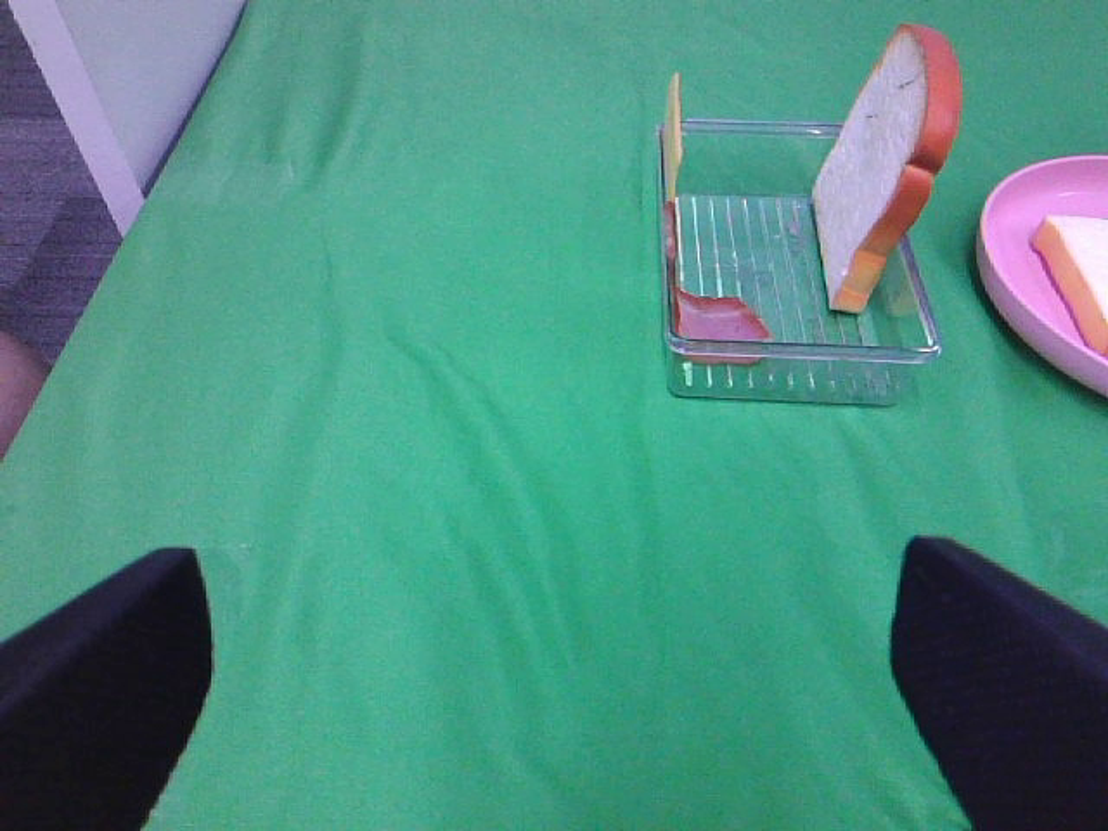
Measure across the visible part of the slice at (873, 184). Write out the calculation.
Actual size ≈ 13.9 cm
Opposite edges: (825, 281), (946, 40)
Size in the image = sqrt((946 - 825)^2 + (281 - 40)^2) = 270 px
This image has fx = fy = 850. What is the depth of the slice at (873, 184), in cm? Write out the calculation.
Depth = focal length * actual size / size in the image = 850 * 13.9 / 270 = 43.8 cm
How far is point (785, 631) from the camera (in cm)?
37.6
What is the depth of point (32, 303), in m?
1.377
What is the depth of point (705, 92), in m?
0.649
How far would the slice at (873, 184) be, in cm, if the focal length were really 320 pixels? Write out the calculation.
Depth = focal length * actual size / size in the image = 320 * 13.9 / 270 = 16.5 cm
